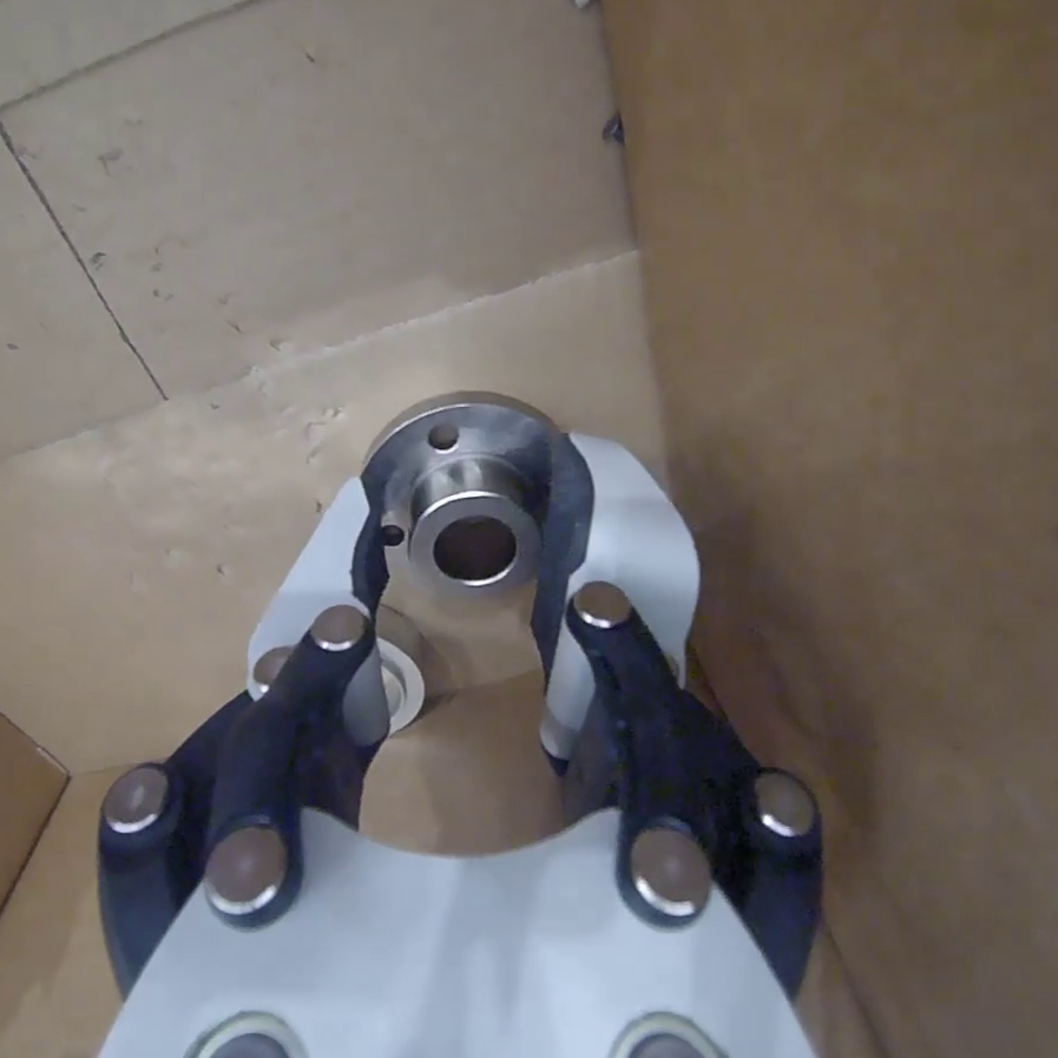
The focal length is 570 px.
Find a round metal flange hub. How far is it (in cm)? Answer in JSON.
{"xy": [462, 466], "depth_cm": 12.7}
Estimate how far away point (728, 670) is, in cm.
13.5
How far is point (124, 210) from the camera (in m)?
0.108
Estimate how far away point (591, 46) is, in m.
0.098
